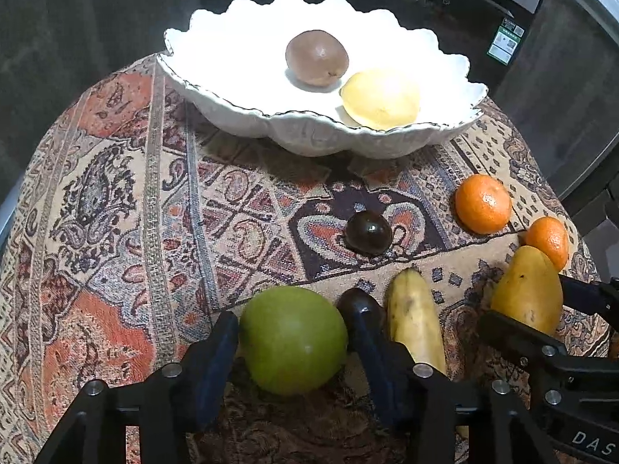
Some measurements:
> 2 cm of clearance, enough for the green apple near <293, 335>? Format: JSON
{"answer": false}
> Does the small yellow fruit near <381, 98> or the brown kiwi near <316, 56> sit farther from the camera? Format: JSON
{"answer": "brown kiwi"}
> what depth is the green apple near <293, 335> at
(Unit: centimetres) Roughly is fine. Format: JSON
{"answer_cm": 10}
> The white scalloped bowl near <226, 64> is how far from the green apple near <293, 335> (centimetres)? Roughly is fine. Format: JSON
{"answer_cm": 25}
